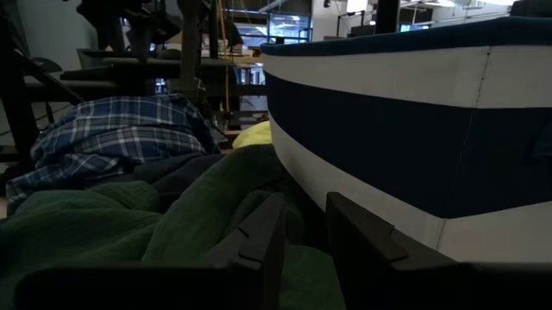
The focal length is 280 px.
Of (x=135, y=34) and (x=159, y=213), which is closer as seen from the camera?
(x=159, y=213)

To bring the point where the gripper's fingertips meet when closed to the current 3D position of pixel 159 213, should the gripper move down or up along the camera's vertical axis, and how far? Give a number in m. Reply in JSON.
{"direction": "down", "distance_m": 0.036}

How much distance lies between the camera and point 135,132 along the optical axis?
0.387 m

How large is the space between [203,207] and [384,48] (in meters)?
0.158

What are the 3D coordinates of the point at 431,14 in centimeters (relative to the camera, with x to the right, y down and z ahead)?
(227.7, -212.4, 411.5)

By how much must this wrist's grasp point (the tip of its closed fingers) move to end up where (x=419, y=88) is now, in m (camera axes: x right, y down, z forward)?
(0.064, -0.055, 0.039)

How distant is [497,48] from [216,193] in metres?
0.190

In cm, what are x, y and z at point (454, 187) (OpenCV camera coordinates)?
(9.6, 1.7, 15.2)

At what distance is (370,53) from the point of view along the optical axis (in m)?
0.166

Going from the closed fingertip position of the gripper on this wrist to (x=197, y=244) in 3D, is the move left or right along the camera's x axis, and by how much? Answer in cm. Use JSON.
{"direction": "left", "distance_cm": 6.4}

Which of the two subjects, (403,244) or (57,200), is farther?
(57,200)

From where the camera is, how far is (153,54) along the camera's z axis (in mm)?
1162

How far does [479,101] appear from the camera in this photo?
0.131 metres

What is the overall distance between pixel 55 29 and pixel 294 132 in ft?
15.527

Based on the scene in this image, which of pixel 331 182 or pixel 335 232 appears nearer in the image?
pixel 335 232

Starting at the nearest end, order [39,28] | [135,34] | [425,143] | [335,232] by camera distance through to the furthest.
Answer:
[335,232], [425,143], [135,34], [39,28]

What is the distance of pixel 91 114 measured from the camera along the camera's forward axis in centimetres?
40.0

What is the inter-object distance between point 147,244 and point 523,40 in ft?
0.871

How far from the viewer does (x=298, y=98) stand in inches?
10.04

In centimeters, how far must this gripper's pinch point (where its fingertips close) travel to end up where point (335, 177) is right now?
14.0

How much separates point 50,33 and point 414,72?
4849 millimetres

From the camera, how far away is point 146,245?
223 millimetres

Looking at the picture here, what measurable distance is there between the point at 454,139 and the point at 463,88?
0.026 m

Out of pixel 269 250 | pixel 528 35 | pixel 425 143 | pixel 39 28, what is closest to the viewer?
pixel 269 250

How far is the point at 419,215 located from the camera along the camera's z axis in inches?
6.82

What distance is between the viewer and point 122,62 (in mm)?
977

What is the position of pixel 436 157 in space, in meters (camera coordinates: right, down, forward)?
(0.087, 0.000, 0.153)
